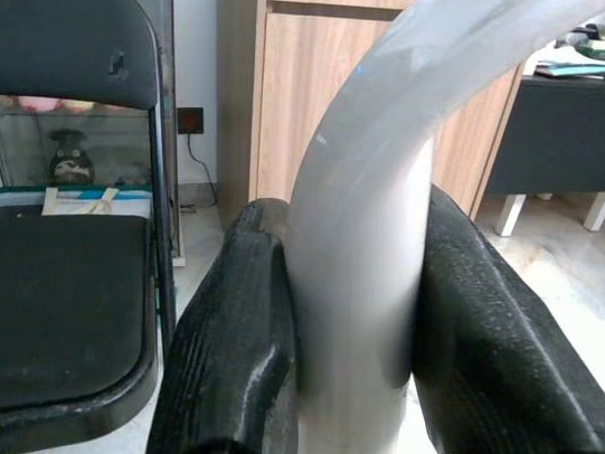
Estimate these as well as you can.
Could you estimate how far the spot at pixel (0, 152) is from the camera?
45 inches or so.

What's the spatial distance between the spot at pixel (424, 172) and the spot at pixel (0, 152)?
My estimate is 53 inches.

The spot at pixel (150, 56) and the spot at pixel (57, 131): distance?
Roughly 29 inches in a straight line.

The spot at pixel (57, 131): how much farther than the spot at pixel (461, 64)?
43 inches behind.

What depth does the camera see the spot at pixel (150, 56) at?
It's 23 inches away.

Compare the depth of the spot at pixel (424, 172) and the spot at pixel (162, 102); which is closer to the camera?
That would be the spot at pixel (424, 172).

